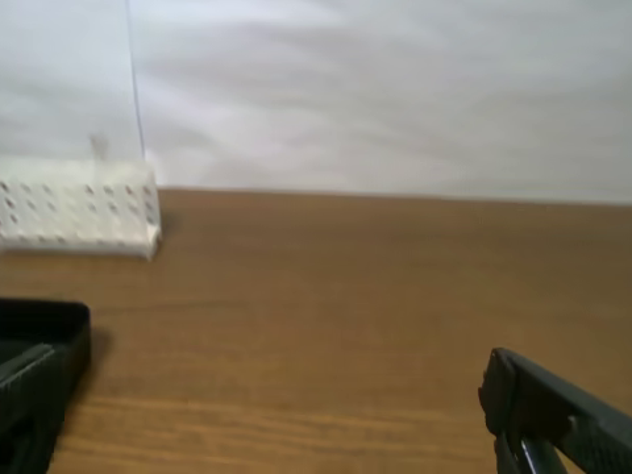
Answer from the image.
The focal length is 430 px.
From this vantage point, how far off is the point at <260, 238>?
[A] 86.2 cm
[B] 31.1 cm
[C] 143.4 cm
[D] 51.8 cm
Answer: D
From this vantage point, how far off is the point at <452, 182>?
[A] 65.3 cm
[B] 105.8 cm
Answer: A
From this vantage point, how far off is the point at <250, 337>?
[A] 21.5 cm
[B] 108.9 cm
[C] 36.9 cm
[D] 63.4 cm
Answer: C
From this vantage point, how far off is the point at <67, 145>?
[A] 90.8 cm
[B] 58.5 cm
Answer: B
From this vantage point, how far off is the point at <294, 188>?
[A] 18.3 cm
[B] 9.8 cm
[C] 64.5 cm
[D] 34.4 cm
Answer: C
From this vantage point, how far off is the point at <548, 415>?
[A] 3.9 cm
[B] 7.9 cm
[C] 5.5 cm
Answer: B
